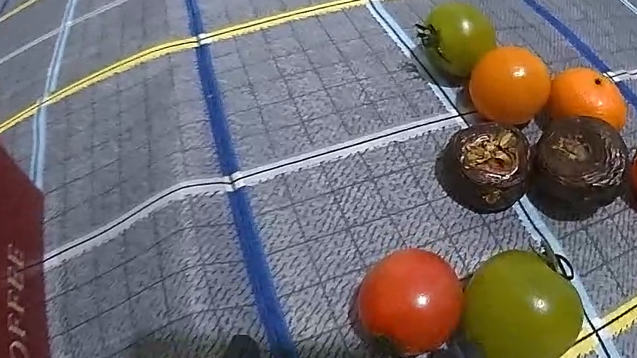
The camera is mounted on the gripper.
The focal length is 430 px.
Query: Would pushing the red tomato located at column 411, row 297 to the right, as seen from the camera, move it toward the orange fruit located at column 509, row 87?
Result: yes
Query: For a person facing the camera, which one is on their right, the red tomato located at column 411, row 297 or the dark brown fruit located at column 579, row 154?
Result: the red tomato
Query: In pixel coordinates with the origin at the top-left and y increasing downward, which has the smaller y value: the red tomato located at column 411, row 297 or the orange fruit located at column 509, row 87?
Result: the orange fruit
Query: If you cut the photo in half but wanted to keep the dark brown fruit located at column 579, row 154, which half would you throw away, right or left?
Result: left
